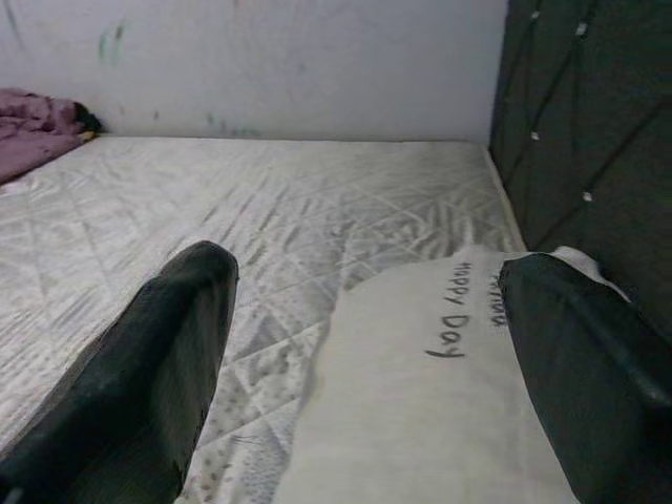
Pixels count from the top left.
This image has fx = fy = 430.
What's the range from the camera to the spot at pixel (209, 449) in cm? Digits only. 47.6
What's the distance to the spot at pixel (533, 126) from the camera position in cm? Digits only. 76.5
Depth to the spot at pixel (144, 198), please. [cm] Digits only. 101.3
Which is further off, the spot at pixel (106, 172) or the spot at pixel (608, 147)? spot at pixel (106, 172)
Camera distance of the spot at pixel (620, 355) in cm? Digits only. 6.5
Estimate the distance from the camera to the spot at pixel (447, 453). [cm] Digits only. 27.9
